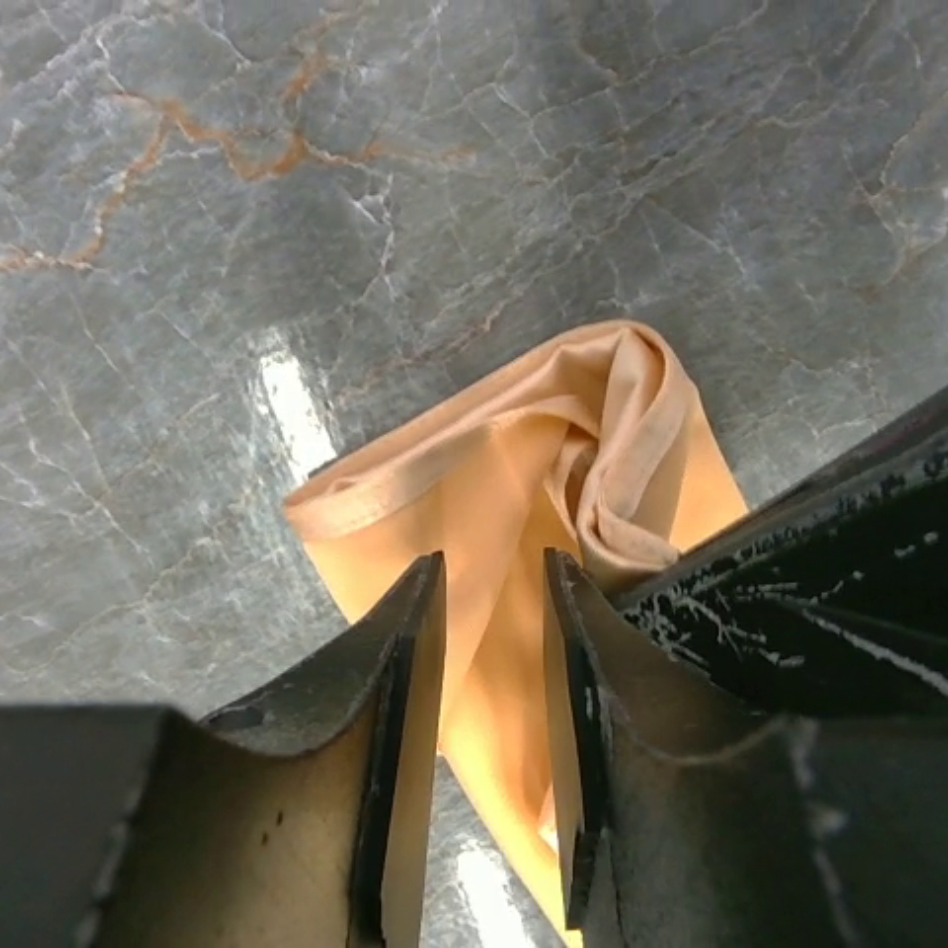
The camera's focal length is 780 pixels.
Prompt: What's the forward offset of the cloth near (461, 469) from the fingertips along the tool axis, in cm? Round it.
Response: 2

